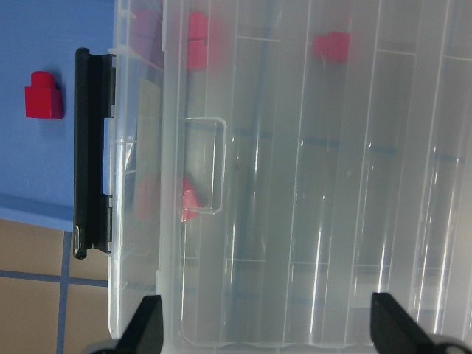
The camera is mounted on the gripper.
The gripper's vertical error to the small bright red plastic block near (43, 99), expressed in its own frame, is 0.124 meters up.
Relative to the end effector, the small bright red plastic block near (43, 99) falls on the left.
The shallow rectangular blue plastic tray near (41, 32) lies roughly 0.447 meters from the fingertips.
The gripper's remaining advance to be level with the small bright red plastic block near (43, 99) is 0.268 meters.
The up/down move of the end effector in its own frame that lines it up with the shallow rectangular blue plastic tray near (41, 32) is 0.210 meters up.
